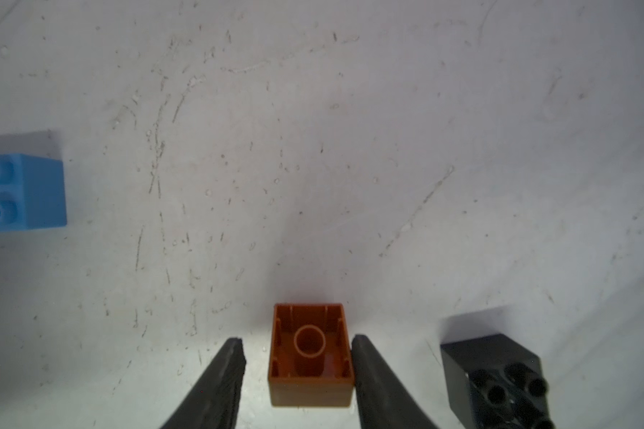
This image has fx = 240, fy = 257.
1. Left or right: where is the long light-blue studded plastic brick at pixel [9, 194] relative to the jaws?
left
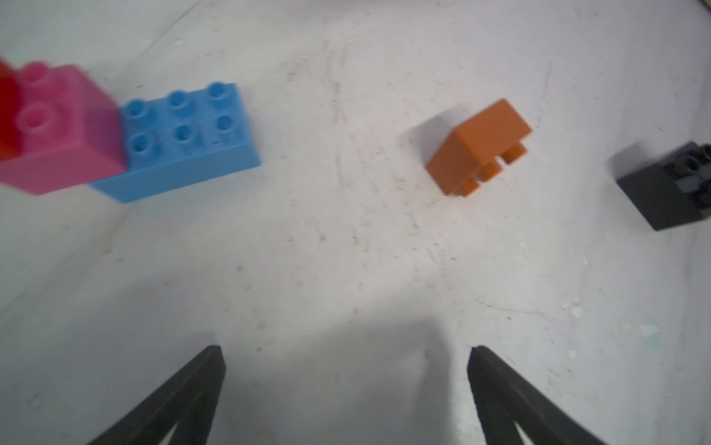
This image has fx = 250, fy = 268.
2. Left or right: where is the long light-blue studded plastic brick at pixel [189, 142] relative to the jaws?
left
